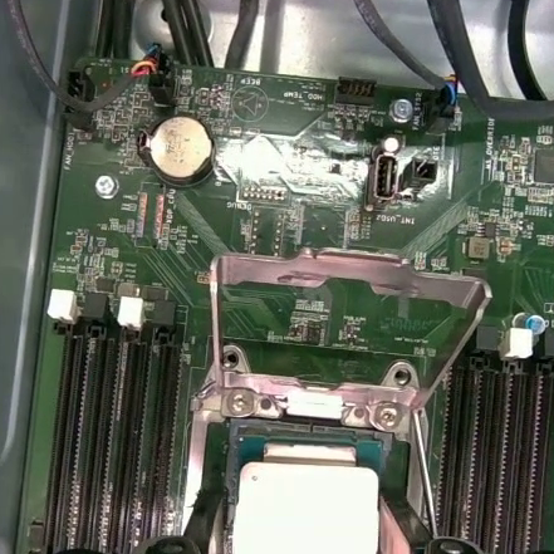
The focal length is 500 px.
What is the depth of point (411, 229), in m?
0.164
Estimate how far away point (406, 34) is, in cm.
18.1
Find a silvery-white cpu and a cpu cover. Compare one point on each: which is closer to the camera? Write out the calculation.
Silvery-white cpu: pixel (305, 534), depth ≈ 14.2 cm
Cpu cover: pixel (349, 266), depth ≈ 10.5 cm
Compare the depths: 10.5 < 14.2
Closer: cpu cover
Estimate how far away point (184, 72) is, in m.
0.166
